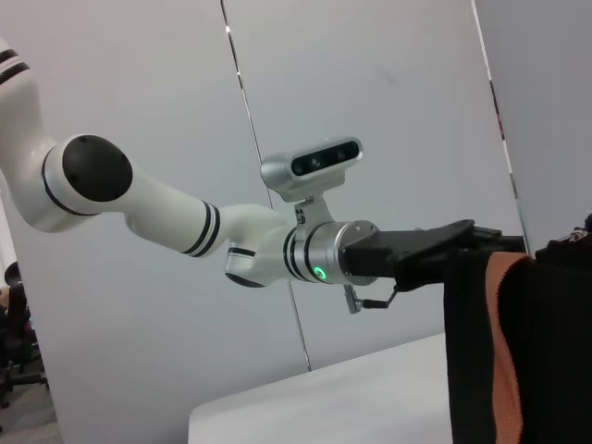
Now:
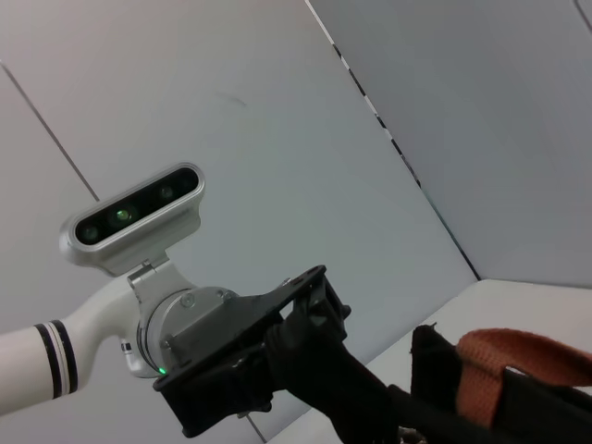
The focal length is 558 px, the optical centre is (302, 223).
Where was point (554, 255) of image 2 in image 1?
out of view
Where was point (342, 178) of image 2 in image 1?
[453, 174]
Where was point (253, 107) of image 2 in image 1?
[400, 88]
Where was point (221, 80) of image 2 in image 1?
[382, 56]
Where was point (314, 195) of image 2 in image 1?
[424, 180]
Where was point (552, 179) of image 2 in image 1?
out of view
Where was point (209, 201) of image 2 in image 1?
hidden
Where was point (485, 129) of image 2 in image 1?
out of view
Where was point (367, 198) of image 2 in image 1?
[468, 199]
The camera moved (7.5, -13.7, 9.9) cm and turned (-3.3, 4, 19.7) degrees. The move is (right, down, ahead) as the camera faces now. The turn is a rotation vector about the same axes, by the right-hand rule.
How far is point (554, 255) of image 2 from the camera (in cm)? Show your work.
Match in image 1: out of view, so can't triangulate
Estimated depth ≈ 68.7 cm
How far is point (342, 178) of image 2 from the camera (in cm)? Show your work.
Match in image 1: (453, 174)
Lens distortion: small
With the camera's turn undone = (453, 174) rotated by (3.3, -4, -19.7) degrees = (383, 102)
Shift in y = 102 - 178 = -76 px
Pixels from centre = 102 - 223 = -121 px
Depth = (focal length × move down - pixels from centre × move ahead) / shift = (558 × (-13.7) - (-121) × 9.9) / (-76) = (-7644.6 - (-1197.9)) / (-76) = -6446.7 / (-76) = 84.8 cm
